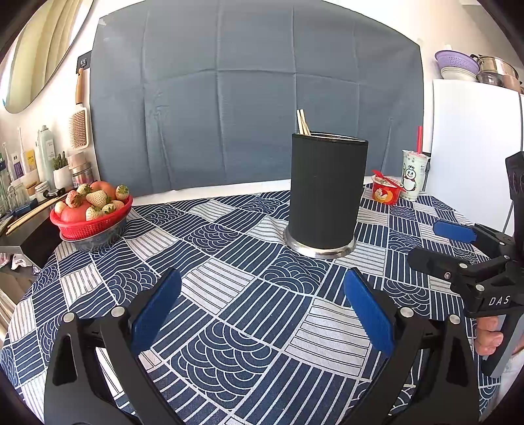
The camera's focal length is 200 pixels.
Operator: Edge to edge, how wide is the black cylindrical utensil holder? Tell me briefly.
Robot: Somewhere near 95 mm.
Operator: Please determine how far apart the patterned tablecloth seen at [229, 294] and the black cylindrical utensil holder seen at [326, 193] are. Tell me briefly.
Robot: Straight line: 164 mm.
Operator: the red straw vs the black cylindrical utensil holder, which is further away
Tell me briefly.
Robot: Probably the red straw.
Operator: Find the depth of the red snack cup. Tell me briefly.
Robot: 417 mm from the camera.
